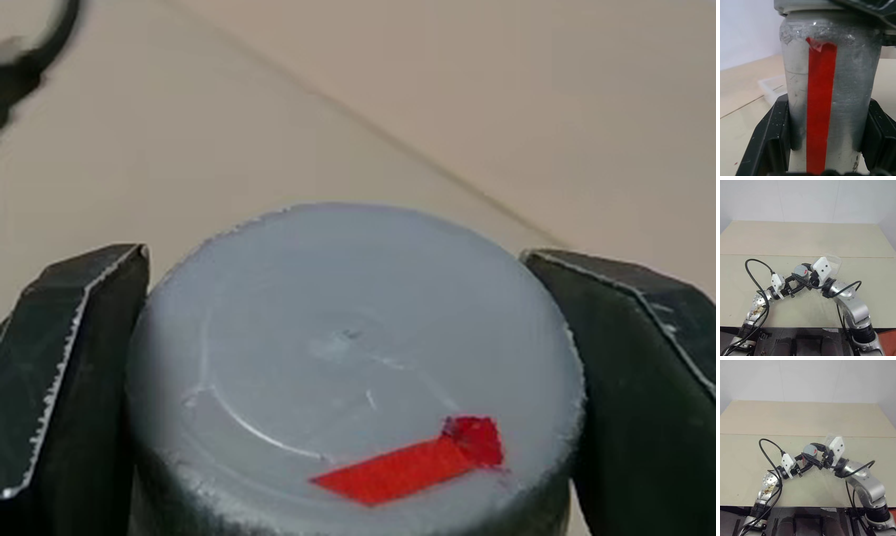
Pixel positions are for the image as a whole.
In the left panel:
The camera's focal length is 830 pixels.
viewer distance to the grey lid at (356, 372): 8.2 cm
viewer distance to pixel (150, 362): 8.2 cm
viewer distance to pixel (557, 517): 7.9 cm
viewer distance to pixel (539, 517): 7.6 cm
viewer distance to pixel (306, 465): 7.3 cm
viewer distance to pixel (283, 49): 54.2 cm
